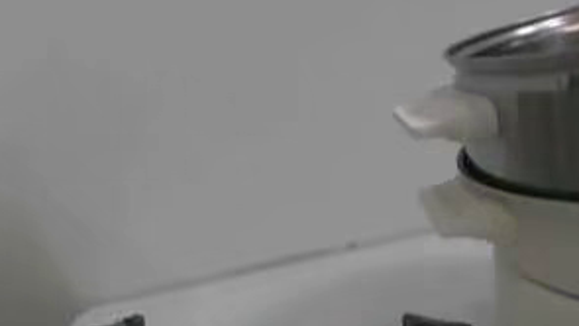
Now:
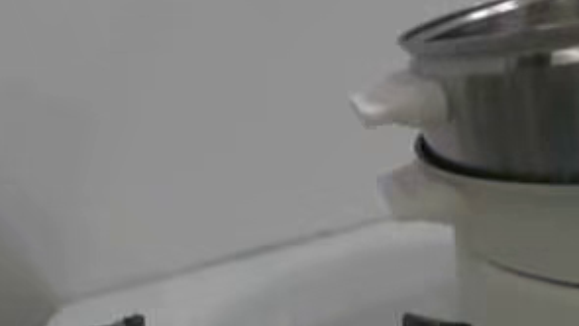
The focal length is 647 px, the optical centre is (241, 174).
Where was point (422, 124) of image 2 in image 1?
[470, 140]
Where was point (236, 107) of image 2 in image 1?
[268, 116]
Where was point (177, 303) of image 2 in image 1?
[204, 310]
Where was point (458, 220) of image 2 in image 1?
[502, 237]
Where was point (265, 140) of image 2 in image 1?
[297, 150]
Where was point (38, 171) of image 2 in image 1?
[69, 174]
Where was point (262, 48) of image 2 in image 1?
[296, 58]
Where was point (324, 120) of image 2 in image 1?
[356, 132]
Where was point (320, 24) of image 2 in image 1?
[356, 36]
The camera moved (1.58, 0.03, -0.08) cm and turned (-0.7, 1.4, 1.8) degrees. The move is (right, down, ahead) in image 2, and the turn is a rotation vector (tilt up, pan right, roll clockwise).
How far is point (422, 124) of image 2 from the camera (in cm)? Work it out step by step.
Match in image 1: (470, 140)
Lens distortion: small
With the camera's turn undone = (470, 140) rotated by (0.7, -1.4, -1.8) degrees = (451, 126)
Parallax in x = 451 - 422 = 29 px
Pixels from centre = 451 - 241 = 210 px
Depth = (focal length · move right - pixels from centre · move ahead) / parallax = (647 · 1.58 - 210 · (-0.08)) / 29 = (1022.26 - (-16.8)) / 29 = 1039.06 / 29 = 35.8 cm
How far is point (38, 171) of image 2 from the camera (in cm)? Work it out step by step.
Match in image 1: (69, 174)
Lens distortion: small
With the camera's turn undone = (69, 174) rotated by (0.7, -1.4, -1.8) degrees = (52, 172)
Parallax in x = 52 - 38 = 14 px
Pixels from centre = 52 - 241 = -189 px
Depth = (focal length · move right - pixels from centre · move ahead) / parallax = (647 · 1.58 - (-189) · (-0.08)) / 14 = (1022.26 - 15.12) / 14 = 1007.14 / 14 = 71.9 cm
